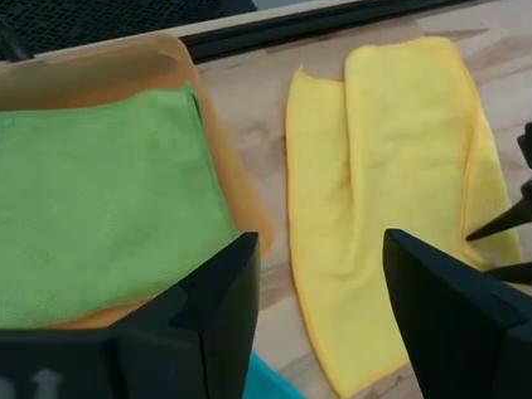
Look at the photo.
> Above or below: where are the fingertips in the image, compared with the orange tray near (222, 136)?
Below.
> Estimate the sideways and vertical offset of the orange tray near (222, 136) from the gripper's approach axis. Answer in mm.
57 millimeters left / 22 millimeters down.
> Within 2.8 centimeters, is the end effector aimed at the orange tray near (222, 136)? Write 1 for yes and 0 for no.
0
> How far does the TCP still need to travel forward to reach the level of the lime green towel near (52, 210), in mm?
151 millimeters.
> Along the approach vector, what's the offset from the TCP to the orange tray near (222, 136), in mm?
211 millimeters.
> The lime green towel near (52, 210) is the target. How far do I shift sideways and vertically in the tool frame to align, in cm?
16.5 centimeters left / 5.8 centimeters down.
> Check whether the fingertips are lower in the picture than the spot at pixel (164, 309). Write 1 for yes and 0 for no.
0.
